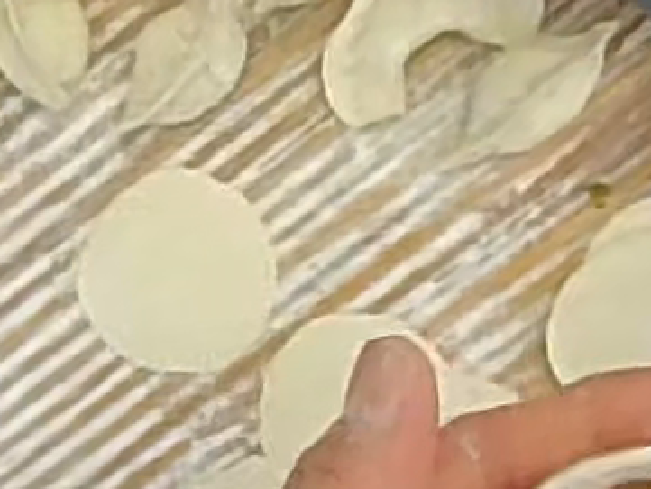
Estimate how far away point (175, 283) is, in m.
0.43
